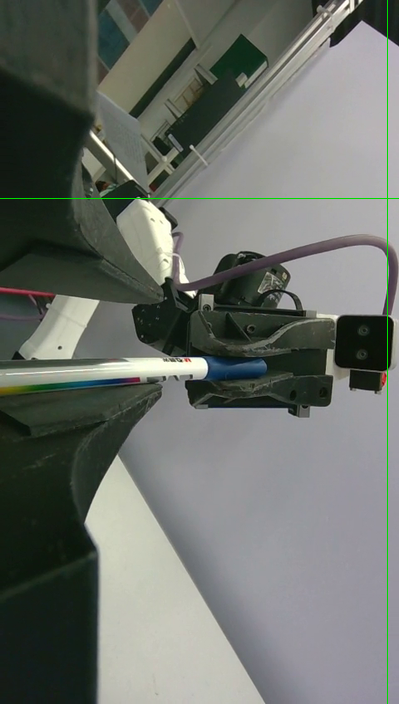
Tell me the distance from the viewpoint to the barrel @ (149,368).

14 cm.

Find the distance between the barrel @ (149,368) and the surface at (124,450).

75 cm.

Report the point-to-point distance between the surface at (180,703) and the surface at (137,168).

98 cm.

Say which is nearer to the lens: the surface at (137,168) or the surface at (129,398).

The surface at (129,398).

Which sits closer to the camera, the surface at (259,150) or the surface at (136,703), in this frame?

The surface at (136,703).

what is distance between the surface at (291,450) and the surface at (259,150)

60 cm.

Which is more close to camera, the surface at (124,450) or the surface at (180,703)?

The surface at (180,703).

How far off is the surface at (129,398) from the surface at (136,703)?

59 cm.

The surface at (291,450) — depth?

68 cm.

